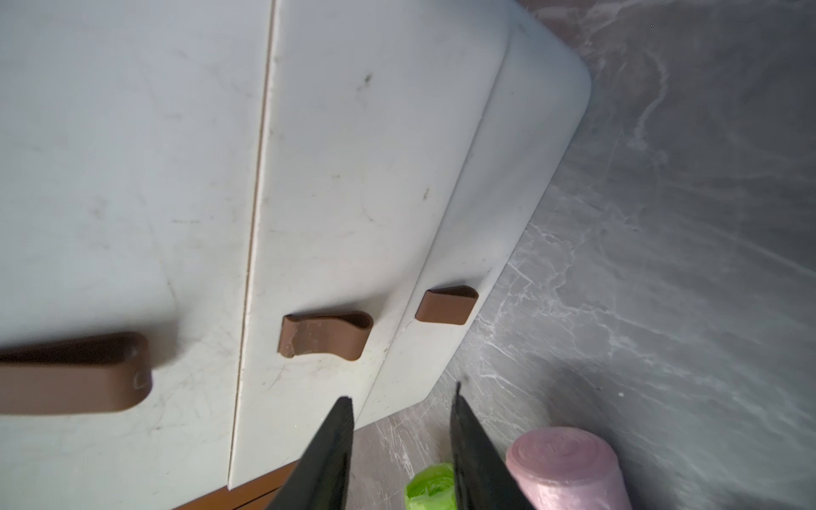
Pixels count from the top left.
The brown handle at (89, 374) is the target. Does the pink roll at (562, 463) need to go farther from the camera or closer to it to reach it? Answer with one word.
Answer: closer
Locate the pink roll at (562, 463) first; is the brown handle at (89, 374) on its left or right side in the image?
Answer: left
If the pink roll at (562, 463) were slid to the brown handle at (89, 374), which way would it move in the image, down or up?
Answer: up
